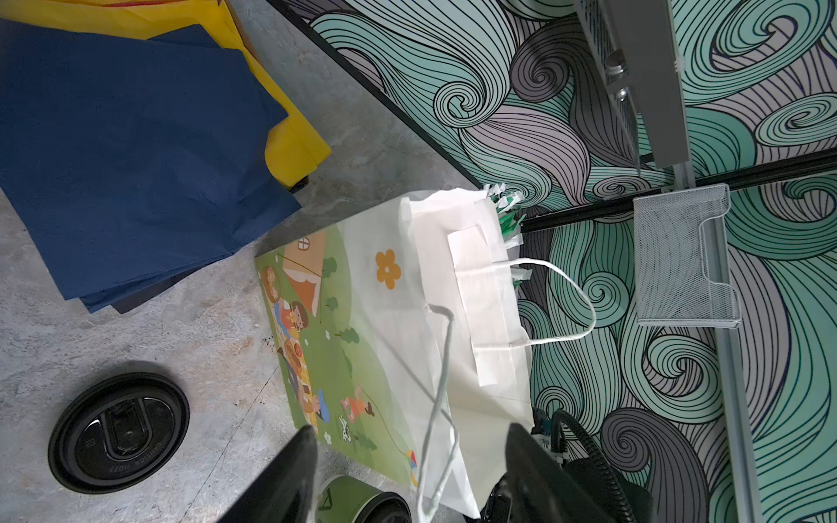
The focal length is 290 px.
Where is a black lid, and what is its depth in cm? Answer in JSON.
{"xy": [120, 429], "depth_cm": 25.1}
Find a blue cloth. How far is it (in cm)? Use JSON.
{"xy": [141, 188], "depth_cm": 23.8}
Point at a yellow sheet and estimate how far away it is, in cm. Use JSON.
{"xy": [297, 149], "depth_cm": 34.9}
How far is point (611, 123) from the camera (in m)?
0.576
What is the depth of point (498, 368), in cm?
28.7
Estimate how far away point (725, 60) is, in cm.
43.8
